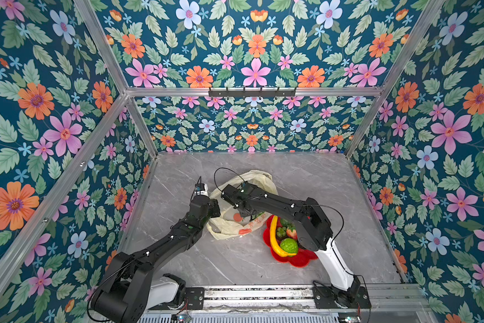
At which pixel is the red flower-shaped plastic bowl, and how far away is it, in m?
(303, 257), 0.827 m
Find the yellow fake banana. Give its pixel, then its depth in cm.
(278, 248), 81.9 cm
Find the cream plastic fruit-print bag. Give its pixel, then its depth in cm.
(230, 224), 88.0 cm
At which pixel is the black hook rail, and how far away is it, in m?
(244, 93), 0.939 m
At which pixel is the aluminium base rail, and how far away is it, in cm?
(274, 296), 76.8 cm
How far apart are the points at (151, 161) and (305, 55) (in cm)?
100.2
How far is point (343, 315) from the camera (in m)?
0.730
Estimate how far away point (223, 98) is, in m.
0.994
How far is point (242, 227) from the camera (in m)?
0.869
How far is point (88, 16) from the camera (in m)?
0.714
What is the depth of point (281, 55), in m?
0.840
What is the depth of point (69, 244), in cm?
67.9
